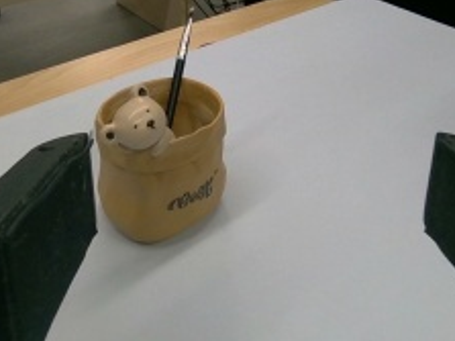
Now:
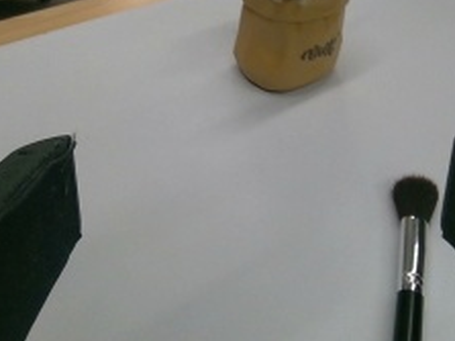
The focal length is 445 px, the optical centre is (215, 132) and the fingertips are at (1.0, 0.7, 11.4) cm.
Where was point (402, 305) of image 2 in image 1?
out of view
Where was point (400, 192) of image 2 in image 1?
out of view
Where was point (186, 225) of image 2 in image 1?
out of view
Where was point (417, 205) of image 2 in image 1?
out of view
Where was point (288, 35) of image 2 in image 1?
[148, 187]
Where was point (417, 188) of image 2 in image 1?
out of view
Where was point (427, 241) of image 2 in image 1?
out of view
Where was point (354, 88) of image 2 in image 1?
[240, 230]
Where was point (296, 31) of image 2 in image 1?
[157, 181]
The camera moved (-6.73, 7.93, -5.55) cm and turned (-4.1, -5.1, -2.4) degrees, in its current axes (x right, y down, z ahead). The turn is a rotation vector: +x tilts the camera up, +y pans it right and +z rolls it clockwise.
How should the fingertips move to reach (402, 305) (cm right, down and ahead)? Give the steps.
Same point in image 1: out of view, so can't triangulate
Depth ~ 20.6 cm
Right of the camera ~ 8.8 cm
Down from the camera ~ 8.1 cm
From the fingertips = (right, down, depth) - fingertips = (8.8, 8.1, 20.6) - (1.0, 0.7, 11.4) = (7.8, 7.4, 9.2) cm
Between the fingers? no
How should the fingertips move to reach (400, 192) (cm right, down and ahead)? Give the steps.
Same point in image 1: out of view, so can't triangulate
Depth ~ 25.4 cm
Right of the camera ~ 10.7 cm
Down from the camera ~ 3.5 cm
From the fingertips = (right, down, depth) - fingertips = (10.7, 3.5, 25.4) - (1.0, 0.7, 11.4) = (9.7, 2.8, 14.0) cm
Between the fingers? no
